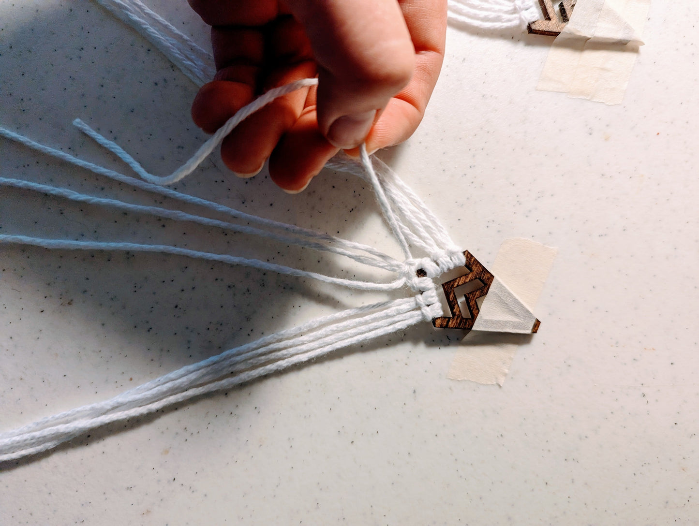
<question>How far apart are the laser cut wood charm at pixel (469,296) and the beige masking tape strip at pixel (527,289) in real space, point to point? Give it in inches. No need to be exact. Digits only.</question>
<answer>1</answer>
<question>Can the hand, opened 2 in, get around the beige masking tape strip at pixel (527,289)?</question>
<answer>yes</answer>
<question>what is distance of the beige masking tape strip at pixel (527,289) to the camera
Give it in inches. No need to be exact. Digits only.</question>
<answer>9</answer>
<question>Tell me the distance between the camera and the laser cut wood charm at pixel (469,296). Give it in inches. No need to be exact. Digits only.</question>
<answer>9</answer>
